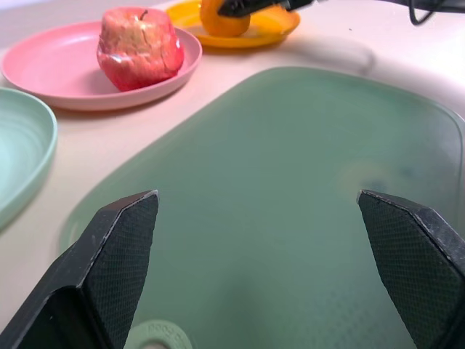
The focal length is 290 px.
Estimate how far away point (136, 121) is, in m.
0.25
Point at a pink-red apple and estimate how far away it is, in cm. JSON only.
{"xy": [139, 51], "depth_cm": 25.0}
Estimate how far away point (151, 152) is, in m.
0.22
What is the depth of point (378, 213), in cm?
8.8
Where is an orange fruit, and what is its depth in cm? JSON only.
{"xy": [219, 25], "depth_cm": 36.4}
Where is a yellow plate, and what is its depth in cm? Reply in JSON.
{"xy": [273, 23], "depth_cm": 43.2}
